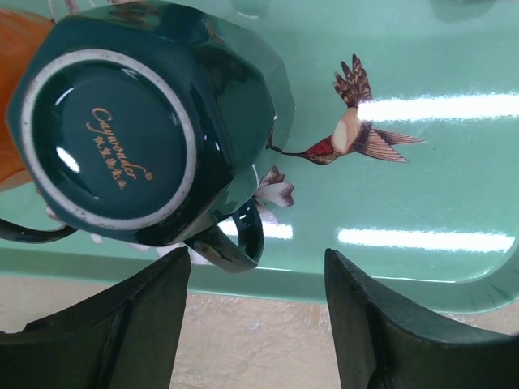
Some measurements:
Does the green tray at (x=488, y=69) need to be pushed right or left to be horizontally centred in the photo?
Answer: Left
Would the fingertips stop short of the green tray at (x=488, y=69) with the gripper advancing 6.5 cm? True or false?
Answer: True
